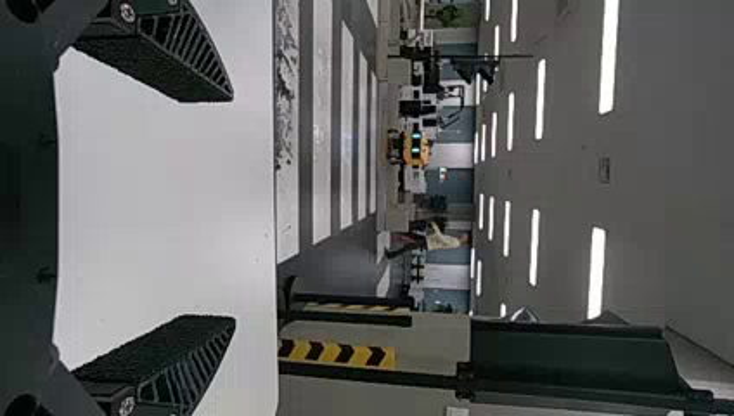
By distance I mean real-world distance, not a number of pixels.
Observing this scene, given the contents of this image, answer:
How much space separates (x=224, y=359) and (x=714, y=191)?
2.916 meters

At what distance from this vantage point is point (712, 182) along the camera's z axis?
2291mm

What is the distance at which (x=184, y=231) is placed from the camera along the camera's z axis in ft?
1.301

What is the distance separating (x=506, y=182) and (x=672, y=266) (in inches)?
241.31

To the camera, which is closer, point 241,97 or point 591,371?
point 241,97

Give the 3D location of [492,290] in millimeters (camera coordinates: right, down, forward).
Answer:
(2961, 2080, 9300)

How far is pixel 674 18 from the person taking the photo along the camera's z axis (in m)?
2.702

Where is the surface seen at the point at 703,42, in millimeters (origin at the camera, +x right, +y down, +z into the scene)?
(2136, -1059, 2413)

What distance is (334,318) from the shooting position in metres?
2.266

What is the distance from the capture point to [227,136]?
47.6cm

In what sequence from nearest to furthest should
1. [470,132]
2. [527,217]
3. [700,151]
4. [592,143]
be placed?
[700,151]
[592,143]
[527,217]
[470,132]

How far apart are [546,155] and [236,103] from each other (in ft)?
19.469

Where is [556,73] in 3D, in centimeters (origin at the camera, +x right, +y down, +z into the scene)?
(259.1, -187.3, 527.4)

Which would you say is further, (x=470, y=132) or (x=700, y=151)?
(x=470, y=132)

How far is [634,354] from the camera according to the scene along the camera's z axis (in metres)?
1.377

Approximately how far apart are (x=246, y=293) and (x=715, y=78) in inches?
118.90

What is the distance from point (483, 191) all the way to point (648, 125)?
21.307 ft

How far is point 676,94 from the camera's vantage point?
2.665 metres

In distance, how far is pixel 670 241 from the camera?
267.9 centimetres

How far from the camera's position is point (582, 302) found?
4185 millimetres

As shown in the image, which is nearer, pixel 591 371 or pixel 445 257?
pixel 591 371

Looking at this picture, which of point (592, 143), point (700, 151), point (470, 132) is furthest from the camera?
point (470, 132)

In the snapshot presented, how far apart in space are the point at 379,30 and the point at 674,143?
4752mm
